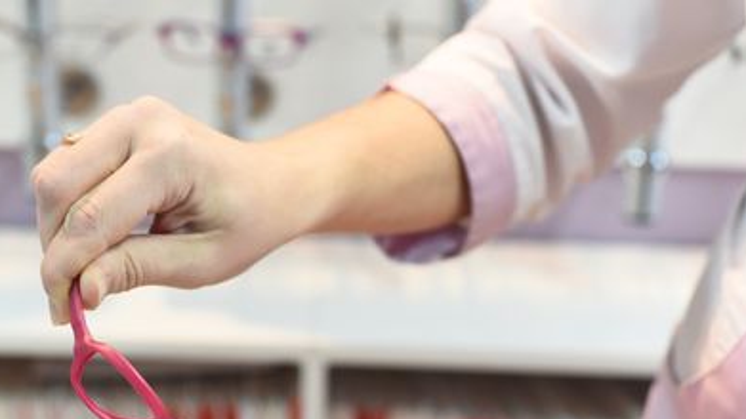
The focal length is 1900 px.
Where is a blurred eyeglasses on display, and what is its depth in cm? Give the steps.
Pixel: (235, 44)
Edges: (159, 39), (310, 42)
Size in the image = sqrt((310 - 159)**2 + (42 - 39)**2) = 151 px
Real size ~ 14.0 cm
Distance = focal length * real size / size in the image = 1900 * 14.0 / 151 = 176.2 cm
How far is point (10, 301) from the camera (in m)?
1.66
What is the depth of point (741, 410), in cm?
97.5
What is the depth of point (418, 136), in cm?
104.1
